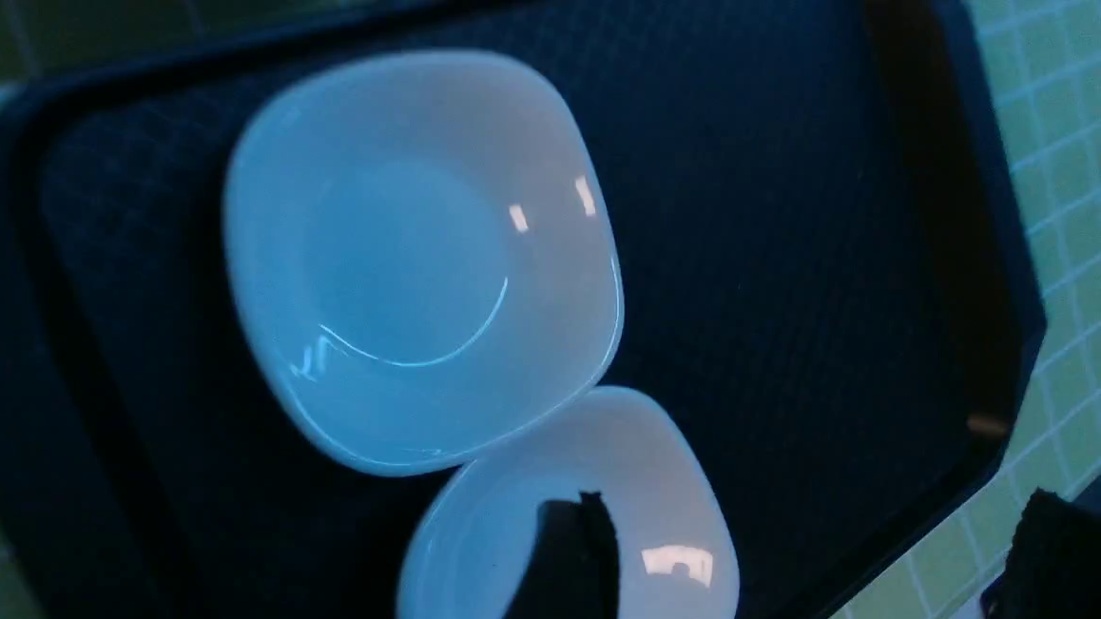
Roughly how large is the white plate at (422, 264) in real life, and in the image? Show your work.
Actual size ≈ 12.0 cm
Edge pixels: (362, 61), (477, 447)
Size in the image = √((477 - 362)² + (447 - 61)²) = 403 px
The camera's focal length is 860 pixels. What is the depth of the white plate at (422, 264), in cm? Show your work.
Depth = focal length · actual size / size in the image = 860 · 12.0 / 403 = 25.6 cm
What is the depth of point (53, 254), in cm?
23.5
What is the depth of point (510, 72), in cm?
27.4
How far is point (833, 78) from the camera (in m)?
0.385
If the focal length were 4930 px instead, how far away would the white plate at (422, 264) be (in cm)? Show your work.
Depth = focal length · actual size / size in the image = 4930 · 12.0 / 403 = 146.8 cm
